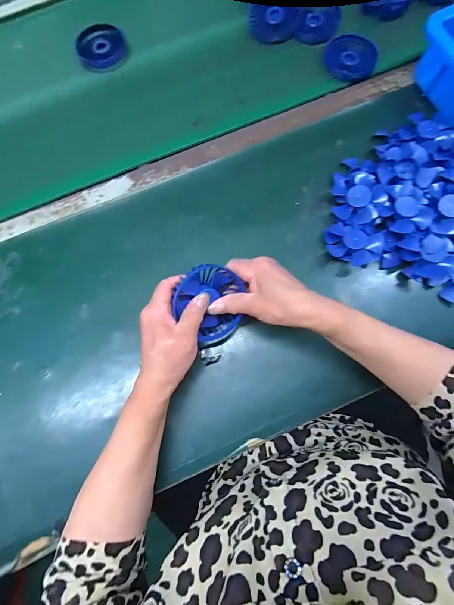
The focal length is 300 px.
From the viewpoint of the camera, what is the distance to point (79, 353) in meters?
0.410

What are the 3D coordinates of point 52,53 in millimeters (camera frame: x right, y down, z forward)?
(-314, -448, 533)

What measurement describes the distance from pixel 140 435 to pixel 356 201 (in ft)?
1.312

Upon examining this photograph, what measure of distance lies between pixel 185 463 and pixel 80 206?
396mm

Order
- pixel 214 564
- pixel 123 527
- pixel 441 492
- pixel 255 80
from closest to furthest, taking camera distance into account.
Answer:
pixel 441 492
pixel 214 564
pixel 123 527
pixel 255 80

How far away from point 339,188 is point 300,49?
0.274 metres

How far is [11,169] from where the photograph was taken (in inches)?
19.70

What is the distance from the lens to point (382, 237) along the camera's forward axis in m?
0.401

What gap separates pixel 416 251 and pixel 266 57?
1.334ft

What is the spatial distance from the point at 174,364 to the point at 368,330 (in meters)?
0.208

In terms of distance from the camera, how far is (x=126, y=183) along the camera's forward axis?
45.8 centimetres

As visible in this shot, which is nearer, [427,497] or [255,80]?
[427,497]

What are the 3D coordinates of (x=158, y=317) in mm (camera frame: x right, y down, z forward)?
(-72, 16, 309)

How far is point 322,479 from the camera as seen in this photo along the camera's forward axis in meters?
0.263

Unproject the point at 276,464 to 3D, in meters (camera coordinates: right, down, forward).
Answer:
(0.053, 0.173, 0.315)

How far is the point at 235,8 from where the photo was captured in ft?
1.698

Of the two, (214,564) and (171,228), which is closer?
(214,564)

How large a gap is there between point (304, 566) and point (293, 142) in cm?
50.6

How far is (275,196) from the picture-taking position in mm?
447

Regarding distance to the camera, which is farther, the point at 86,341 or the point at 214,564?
the point at 86,341

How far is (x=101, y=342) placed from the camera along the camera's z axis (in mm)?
418

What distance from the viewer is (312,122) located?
1.540 ft

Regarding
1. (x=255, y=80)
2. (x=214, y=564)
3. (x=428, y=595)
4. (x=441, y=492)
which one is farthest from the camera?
(x=255, y=80)
